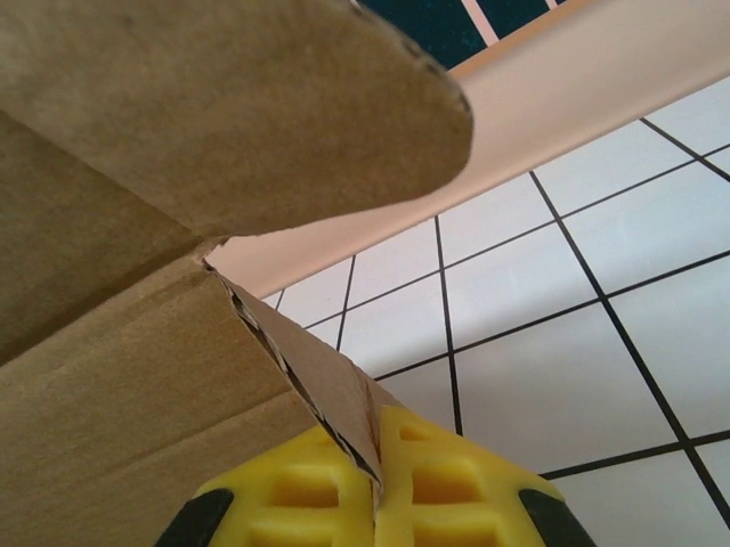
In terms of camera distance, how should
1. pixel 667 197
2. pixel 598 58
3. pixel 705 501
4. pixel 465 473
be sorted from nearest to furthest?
pixel 465 473
pixel 705 501
pixel 667 197
pixel 598 58

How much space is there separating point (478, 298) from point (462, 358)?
0.056 metres

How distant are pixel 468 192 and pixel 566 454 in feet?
1.046

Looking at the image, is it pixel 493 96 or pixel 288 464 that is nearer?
pixel 288 464

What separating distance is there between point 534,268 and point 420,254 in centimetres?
12.3

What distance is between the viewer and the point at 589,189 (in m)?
0.356

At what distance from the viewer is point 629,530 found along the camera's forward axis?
17.6cm

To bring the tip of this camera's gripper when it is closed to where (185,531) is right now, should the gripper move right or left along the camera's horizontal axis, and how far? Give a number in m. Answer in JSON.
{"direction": "left", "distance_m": 0.024}

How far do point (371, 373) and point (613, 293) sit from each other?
0.555 ft

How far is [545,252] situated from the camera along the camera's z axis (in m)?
0.329

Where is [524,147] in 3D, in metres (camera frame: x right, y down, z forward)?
(0.161, -0.132, 0.453)

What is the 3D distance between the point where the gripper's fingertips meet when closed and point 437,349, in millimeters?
228

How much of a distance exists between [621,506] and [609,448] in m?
0.026

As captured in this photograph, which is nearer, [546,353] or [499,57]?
[546,353]

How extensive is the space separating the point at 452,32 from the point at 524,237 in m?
0.202

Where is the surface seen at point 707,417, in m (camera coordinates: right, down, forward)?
(0.146, 0.060, 0.190)

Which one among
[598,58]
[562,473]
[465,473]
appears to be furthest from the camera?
[598,58]

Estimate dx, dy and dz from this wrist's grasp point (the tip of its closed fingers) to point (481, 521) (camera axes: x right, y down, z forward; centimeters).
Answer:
(1.3, -0.3, -3.6)

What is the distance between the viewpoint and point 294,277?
558 millimetres

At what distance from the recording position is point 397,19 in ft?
1.326

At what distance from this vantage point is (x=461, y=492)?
0.233 feet

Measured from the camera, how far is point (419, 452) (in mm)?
74

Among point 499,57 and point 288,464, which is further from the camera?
point 499,57

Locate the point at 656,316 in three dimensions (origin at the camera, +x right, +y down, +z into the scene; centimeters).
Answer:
(15.7, 2.0, 24.0)

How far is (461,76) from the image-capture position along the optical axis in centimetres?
42.6

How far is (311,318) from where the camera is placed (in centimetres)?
44.4

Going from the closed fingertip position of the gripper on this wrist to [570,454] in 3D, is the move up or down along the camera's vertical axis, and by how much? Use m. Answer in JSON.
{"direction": "down", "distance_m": 0.049}
